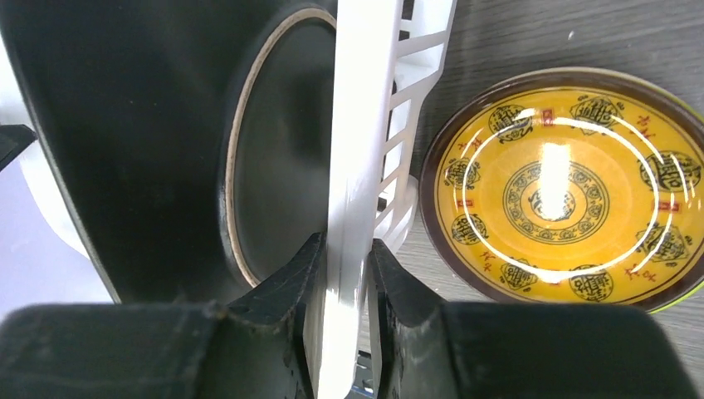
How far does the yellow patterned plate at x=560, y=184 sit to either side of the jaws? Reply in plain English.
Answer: The left/right gap between the gripper fingers and the yellow patterned plate measures 120 millimetres to the right.
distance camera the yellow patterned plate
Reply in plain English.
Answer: Measured from the camera, the yellow patterned plate is 202 millimetres away.
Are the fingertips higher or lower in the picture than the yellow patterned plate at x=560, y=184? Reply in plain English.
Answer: The fingertips are lower in the picture.
